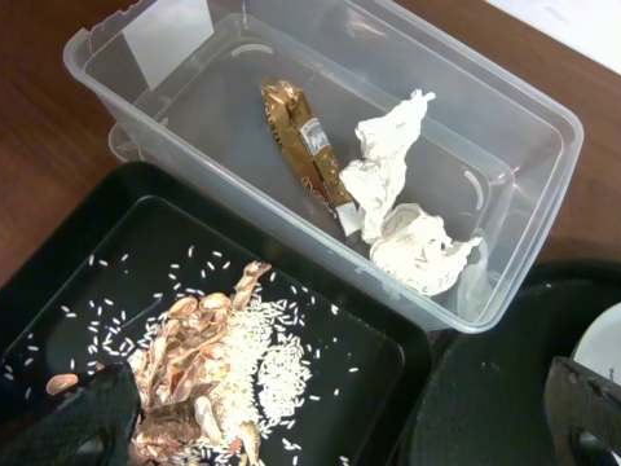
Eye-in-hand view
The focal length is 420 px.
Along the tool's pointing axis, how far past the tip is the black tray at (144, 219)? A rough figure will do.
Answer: Something like 0.23 meters.
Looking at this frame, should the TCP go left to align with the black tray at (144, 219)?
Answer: yes
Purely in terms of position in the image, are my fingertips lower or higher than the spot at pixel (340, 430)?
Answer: The fingertips are higher in the image.
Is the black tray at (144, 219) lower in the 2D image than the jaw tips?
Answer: No.
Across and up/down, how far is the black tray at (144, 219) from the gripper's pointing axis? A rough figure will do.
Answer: The gripper should go 0.16 meters to the left and 0.06 meters down.
